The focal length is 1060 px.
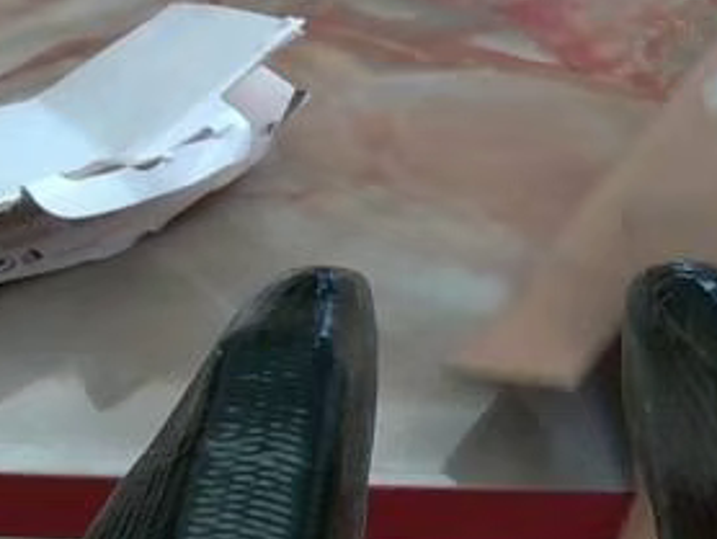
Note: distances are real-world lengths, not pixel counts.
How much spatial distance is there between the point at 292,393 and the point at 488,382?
5.41 inches

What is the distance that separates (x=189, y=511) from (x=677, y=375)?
4.2 centimetres

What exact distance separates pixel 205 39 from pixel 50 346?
95mm

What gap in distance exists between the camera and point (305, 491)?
6.5 cm

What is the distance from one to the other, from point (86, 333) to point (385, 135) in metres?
0.101

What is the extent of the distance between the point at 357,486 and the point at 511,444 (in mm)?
114

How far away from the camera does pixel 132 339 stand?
226 millimetres

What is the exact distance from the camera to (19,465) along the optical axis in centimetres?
20.1

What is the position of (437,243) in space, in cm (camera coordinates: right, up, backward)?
(1.9, 0.6, -24.5)

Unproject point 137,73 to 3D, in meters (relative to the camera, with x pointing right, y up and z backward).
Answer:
(-0.058, 0.052, -0.277)

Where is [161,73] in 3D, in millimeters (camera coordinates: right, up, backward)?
(-50, 50, -271)

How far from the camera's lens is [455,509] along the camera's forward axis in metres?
0.188

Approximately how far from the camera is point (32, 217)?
9.22 inches

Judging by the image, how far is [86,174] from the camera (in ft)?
0.747

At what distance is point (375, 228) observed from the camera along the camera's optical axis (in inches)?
9.91

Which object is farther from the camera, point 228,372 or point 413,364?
point 413,364

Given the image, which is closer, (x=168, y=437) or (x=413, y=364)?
(x=168, y=437)

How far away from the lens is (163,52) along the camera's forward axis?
0.282 meters

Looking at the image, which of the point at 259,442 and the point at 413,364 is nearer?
the point at 259,442

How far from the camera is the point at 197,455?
6.6 centimetres

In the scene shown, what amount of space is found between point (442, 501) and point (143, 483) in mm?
127
